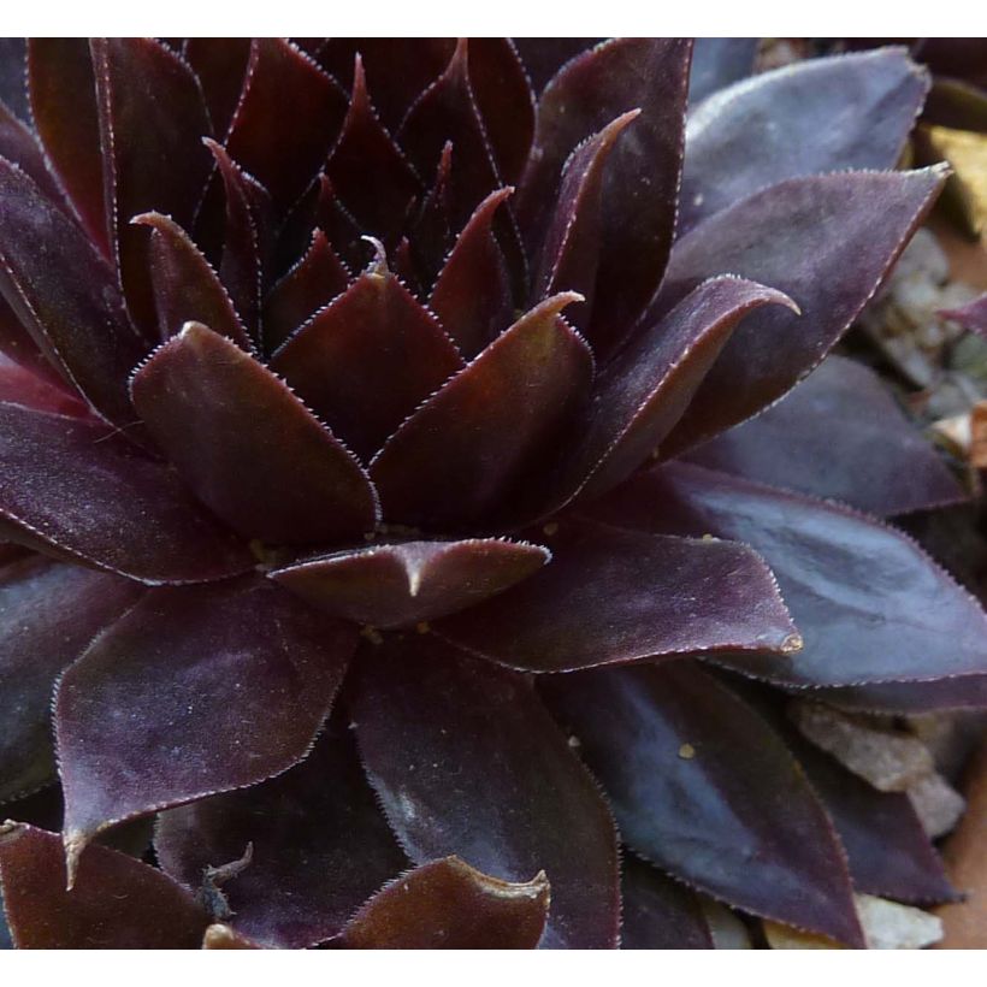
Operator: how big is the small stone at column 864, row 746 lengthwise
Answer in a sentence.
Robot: End to end, the small stone at column 864, row 746 spans about 0.013 m.
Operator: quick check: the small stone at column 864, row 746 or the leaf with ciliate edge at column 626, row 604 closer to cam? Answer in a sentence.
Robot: Out of the small stone at column 864, row 746 and the leaf with ciliate edge at column 626, row 604, closest to the camera is the leaf with ciliate edge.
